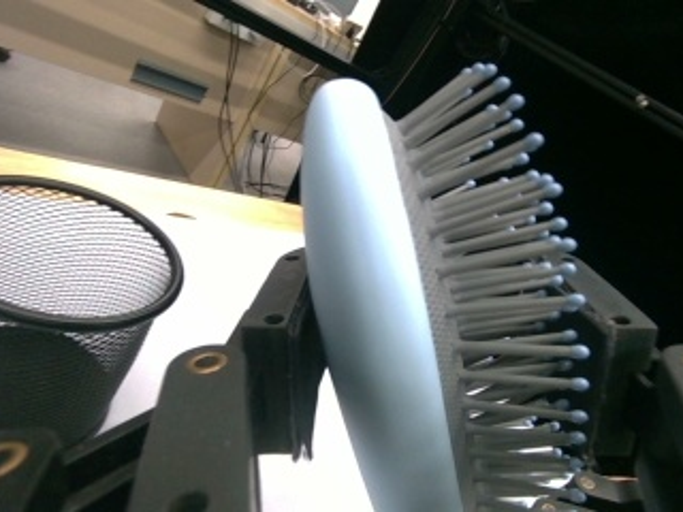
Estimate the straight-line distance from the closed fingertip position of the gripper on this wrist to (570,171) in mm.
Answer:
1204

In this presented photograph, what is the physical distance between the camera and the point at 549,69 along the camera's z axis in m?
1.190

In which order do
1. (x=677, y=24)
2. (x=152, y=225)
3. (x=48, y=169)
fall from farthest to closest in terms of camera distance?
(x=677, y=24) → (x=48, y=169) → (x=152, y=225)

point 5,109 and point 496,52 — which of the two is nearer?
point 496,52

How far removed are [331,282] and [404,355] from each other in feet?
0.053

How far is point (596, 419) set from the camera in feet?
0.249

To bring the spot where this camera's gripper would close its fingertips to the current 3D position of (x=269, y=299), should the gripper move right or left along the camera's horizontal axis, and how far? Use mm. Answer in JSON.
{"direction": "left", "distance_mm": 31}

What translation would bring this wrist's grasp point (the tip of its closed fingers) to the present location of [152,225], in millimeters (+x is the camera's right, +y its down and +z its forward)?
(-109, -22, 117)

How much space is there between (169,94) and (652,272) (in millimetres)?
1409

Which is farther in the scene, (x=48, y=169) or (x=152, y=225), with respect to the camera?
(x=48, y=169)

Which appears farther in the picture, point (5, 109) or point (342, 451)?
point (5, 109)

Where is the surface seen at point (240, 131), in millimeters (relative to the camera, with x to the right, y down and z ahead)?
(-347, -431, 1628)

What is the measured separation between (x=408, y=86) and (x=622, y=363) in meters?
1.416

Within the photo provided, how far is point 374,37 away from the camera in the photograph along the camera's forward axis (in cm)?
133.5

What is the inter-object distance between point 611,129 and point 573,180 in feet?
0.484

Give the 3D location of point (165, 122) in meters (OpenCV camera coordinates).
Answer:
(-0.730, -0.557, 1.987)

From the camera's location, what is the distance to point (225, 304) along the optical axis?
1.198 feet

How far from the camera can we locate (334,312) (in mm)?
75

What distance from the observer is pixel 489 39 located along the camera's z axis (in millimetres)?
1323

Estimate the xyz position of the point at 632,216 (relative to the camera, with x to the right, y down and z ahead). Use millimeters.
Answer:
(683, -93, 1034)

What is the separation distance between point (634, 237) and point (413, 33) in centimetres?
82.2

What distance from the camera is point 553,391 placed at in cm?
7.8

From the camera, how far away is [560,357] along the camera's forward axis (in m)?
0.077

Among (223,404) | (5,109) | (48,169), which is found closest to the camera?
(223,404)

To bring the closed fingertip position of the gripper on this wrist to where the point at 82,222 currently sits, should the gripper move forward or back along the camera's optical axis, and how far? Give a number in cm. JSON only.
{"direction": "forward", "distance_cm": 10.9}

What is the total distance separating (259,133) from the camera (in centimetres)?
168.1

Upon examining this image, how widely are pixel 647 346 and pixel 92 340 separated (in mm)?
176
